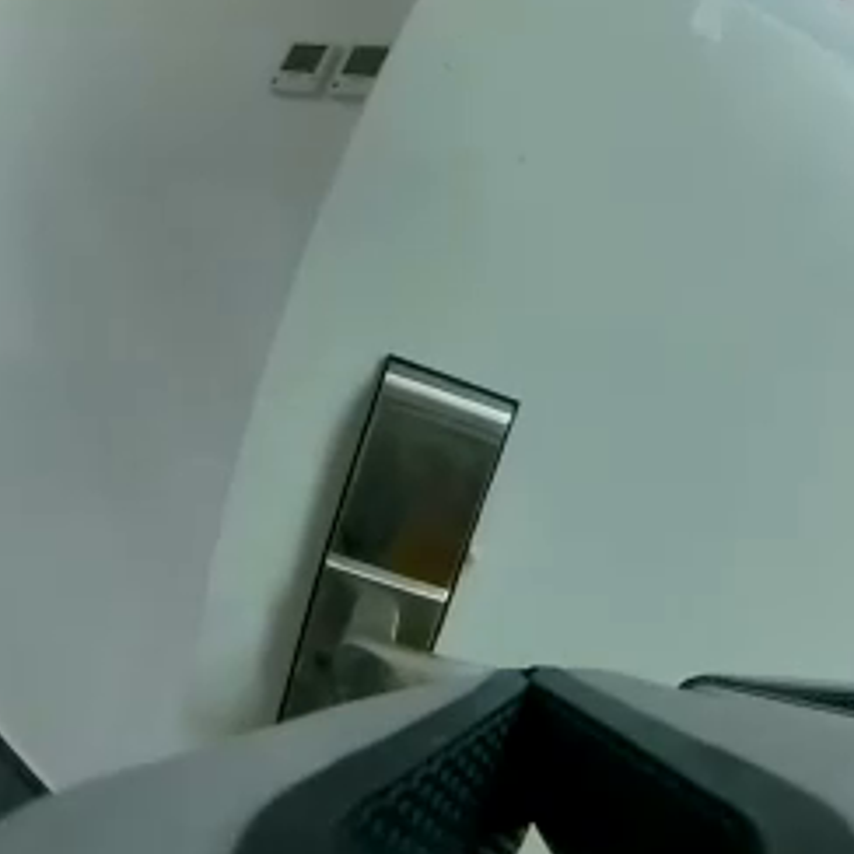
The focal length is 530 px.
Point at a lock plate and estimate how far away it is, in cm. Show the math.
Location: (397, 530)
Edges: (329, 535), (459, 578)
Span in pixels = √((459 − 329)² + (578 − 535)²) = 137 px
Real span ≈ 6.7 cm
Distance = focal length × real span / span in pixels = 530 × 6.7 / 137 = 25.9 cm
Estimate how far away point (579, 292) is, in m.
0.258
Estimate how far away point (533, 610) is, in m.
0.270
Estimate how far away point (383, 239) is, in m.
0.243
